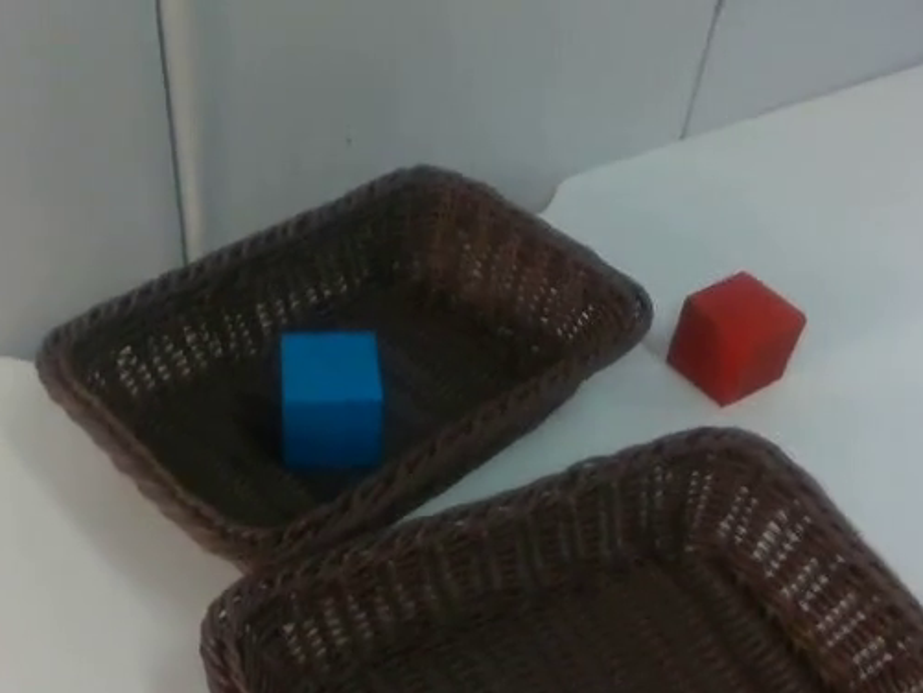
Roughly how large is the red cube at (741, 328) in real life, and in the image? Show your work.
Actual span ≈ 6.8 cm
Edges: (697, 384), (773, 289)
Apparent span = √((773 − 697)² + (384 − 289)²) = 122 px
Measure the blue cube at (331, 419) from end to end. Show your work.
Actual span ≈ 6.9 cm
Edges: (331, 332), (331, 467)
Apparent span = 467 − 332 = 135 px
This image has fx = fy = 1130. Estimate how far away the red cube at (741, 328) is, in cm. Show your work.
Depth = focal length × actual span ÷ apparent span = 1130 × 6.8 ÷ 122 = 63.0 cm
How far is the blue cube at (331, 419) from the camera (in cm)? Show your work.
Depth = focal length × actual span ÷ apparent span = 1130 × 6.9 ÷ 135 = 57.8 cm
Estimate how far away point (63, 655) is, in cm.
52.7
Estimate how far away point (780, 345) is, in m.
0.648
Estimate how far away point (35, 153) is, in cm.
59.2
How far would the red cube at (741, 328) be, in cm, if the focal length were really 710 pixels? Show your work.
Depth = focal length × actual span ÷ apparent span = 710 × 6.8 ÷ 122 = 39.6 cm
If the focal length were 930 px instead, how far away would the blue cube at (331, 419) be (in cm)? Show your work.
Depth = focal length × actual span ÷ apparent span = 930 × 6.9 ÷ 135 = 47.5 cm
